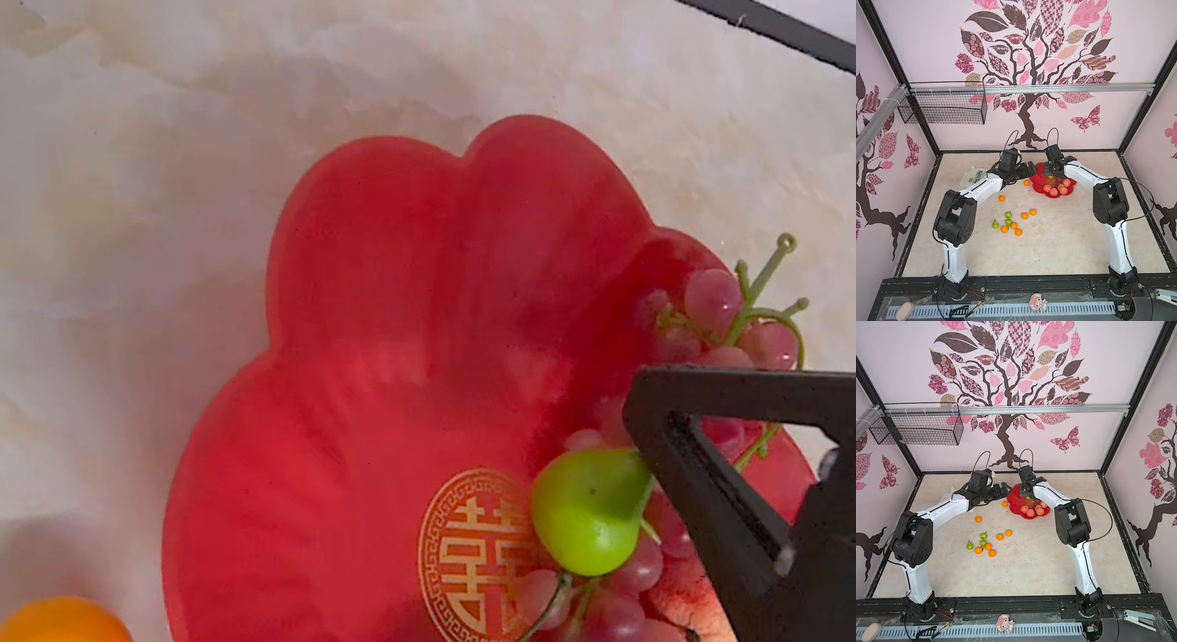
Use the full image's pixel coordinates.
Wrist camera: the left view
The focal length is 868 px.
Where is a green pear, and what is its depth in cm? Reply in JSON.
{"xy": [588, 511], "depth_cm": 23.0}
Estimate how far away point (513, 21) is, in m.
0.358
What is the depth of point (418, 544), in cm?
27.3
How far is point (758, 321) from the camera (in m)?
0.299
